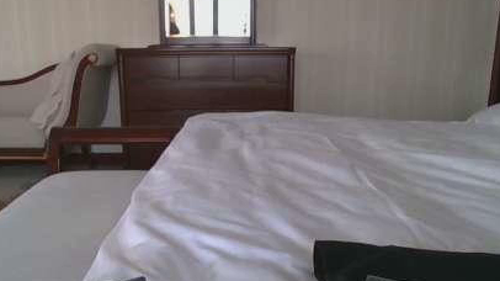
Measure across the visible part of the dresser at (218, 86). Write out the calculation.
Physical size ≈ 114.2 cm
Endpoints: (120, 86), (293, 86)
Size in the image = 293 - 120 = 173 px
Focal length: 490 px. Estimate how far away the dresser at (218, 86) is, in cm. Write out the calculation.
Distance from the camera = focal length × physical size / size in the image = 490 × 114.2 / 173 = 323.5 cm
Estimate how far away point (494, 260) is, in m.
0.500
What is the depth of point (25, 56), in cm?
358.4
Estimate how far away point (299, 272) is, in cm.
52.1
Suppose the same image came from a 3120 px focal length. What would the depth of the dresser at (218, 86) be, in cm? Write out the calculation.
Distance from the camera = focal length × physical size / size in the image = 3120 × 114.2 / 173 = 2059.6 cm
